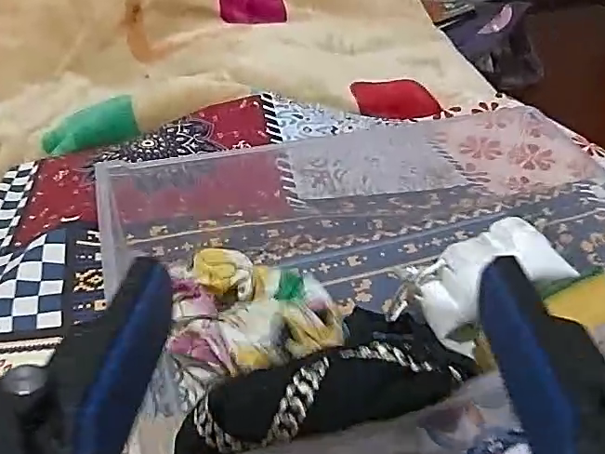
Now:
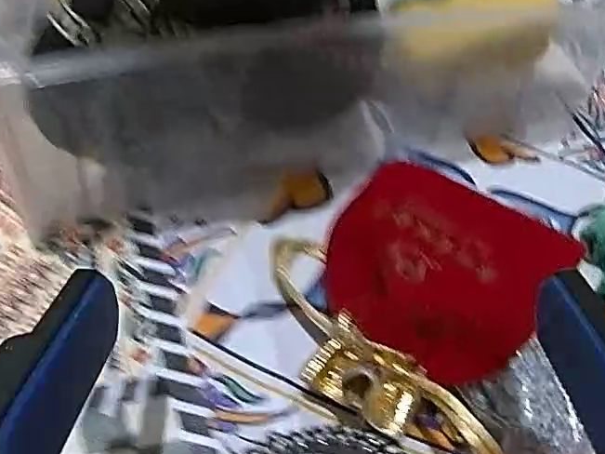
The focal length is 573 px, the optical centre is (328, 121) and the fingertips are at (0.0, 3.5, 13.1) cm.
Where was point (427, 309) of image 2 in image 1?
out of view
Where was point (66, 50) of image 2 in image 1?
out of view
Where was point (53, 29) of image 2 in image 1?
[202, 440]
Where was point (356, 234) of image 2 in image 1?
out of view
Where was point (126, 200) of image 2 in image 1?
out of view
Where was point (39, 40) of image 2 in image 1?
[189, 448]
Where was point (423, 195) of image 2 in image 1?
out of view
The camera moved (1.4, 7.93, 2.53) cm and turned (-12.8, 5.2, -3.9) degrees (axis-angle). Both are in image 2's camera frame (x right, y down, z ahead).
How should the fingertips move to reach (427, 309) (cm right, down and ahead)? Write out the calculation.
Same point in image 1: out of view, so can't triangulate
Depth ≈ 14.4 cm
Right of the camera ≈ 2.6 cm
Down from the camera ≈ 5.0 cm
From the fingertips = (right, down, depth) - fingertips = (2.6, 5.0, 14.4) - (0.0, 3.5, 13.1) = (2.6, 1.5, 1.3) cm
Between the fingers? maybe
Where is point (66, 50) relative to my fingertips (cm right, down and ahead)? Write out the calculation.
Same point in image 1: out of view, so can't triangulate
Depth ≈ 13.4 cm
Right of the camera ≈ -6.7 cm
Down from the camera ≈ -1.8 cm
From the fingertips = (right, down, depth) - fingertips = (-6.7, -1.8, 13.4) - (0.0, 3.5, 13.1) = (-6.7, -5.3, 0.3) cm
Between the fingers? no
